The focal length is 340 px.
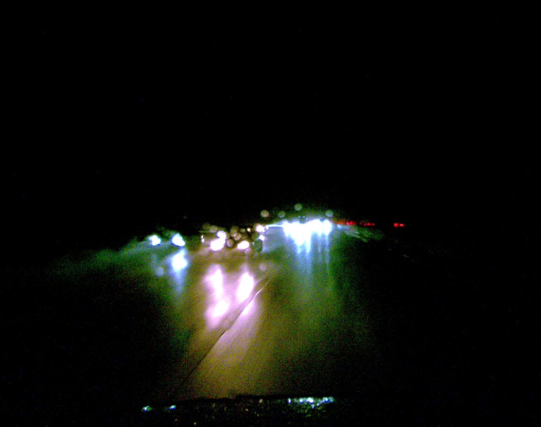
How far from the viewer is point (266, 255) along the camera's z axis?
16815mm

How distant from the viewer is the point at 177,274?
11820 mm

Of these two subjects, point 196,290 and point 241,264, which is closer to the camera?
point 196,290

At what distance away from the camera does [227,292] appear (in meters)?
8.36

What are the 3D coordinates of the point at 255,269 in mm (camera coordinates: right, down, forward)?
(-504, 1993, 12109)

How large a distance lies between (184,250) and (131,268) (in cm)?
754

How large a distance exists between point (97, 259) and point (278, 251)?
30.8 feet

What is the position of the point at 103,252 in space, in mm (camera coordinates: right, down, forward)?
(-10702, 2589, 23711)

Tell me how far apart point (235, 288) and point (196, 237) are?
51.2ft

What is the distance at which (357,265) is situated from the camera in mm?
11760

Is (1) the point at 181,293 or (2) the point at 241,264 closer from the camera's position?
(1) the point at 181,293

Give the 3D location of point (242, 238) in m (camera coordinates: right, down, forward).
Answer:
(-1.17, 1.09, 14.76)

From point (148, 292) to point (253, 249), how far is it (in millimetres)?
6571

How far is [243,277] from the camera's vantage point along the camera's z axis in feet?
34.3

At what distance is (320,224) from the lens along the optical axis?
72.6 metres

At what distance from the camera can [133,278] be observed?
11606 mm

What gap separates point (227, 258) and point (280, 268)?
3137 millimetres

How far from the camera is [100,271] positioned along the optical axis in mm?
13547

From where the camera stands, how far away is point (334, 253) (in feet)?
53.2

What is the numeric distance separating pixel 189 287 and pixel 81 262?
421 inches
